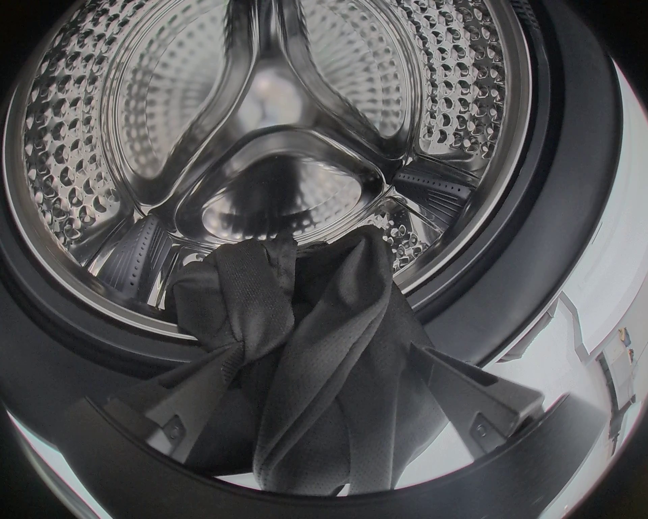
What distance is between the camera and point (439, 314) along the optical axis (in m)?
0.109

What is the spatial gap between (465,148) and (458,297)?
0.222 meters

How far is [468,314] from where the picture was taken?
0.097 metres

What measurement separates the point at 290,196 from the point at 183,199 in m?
0.172

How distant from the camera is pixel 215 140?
0.179m

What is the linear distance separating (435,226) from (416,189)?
6.3 centimetres

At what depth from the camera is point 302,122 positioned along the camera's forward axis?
19.9 cm

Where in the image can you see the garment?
(317,377)

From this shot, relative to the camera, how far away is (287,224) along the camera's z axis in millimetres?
312

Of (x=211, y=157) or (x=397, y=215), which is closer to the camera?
(x=211, y=157)

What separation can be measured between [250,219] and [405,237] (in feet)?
0.846

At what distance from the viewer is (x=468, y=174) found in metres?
0.183

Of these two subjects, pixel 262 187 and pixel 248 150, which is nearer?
pixel 248 150

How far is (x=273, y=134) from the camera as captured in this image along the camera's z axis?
20.0 centimetres

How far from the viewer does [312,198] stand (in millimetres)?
297

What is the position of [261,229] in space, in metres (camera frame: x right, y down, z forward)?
(-0.109, -0.052, 0.298)

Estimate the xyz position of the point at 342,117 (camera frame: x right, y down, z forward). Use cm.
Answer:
(2.9, -20.4, 21.0)

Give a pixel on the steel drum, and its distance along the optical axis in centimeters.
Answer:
(270,134), 19.8 centimeters
